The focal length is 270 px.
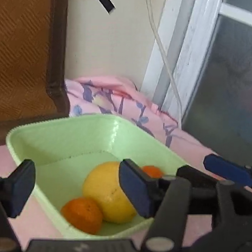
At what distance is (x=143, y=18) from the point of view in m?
0.542

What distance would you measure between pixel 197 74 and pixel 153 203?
485 millimetres

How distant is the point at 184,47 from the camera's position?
566 mm

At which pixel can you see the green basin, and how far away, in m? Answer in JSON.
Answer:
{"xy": [112, 131], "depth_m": 0.368}

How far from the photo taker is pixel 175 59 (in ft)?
1.905

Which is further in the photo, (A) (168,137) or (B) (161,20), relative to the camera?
(B) (161,20)

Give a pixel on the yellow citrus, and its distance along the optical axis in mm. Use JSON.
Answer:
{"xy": [108, 192], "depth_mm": 240}

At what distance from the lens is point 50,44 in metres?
0.398

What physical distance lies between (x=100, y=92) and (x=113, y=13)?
156mm

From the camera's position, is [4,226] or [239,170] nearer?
[4,226]

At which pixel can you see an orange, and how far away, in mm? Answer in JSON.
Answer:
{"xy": [82, 215], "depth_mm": 217}

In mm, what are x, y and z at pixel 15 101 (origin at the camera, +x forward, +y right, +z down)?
(391, -173, -38)

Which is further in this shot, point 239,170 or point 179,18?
point 179,18

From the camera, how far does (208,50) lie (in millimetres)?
530

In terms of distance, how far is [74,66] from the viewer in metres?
0.482

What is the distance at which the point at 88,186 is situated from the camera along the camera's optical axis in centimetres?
25.1

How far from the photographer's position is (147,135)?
0.345 m

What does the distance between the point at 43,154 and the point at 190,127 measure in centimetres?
38.3

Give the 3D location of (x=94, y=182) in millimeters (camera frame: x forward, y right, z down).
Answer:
(249, -29, 54)

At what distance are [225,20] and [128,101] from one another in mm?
263
